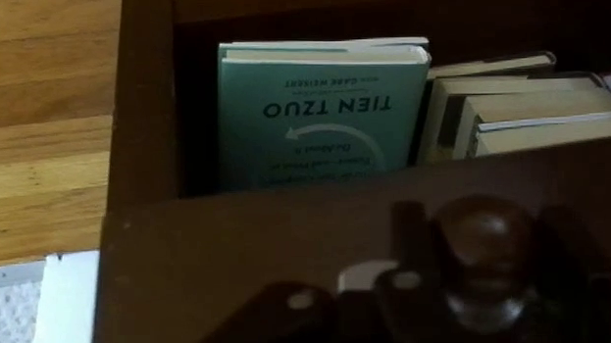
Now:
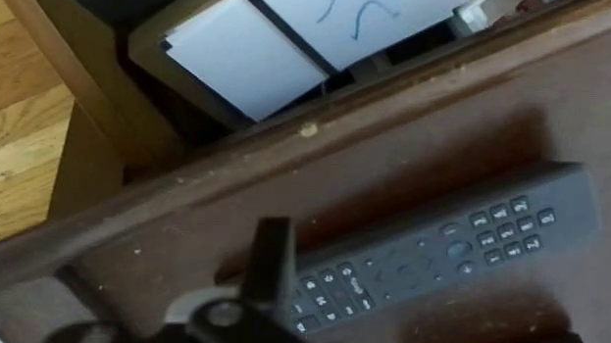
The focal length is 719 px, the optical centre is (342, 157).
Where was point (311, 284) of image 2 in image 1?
out of view
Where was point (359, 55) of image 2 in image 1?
out of view
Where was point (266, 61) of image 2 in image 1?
out of view
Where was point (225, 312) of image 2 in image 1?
on the gripper
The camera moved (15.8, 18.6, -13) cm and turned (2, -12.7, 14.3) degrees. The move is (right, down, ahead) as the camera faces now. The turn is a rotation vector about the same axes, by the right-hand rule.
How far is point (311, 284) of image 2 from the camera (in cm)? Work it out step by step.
Match in image 1: out of view, so can't triangulate
Depth ≈ 33.4 cm
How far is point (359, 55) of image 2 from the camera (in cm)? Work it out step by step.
Match in image 1: out of view, so can't triangulate
Depth ≈ 36.2 cm
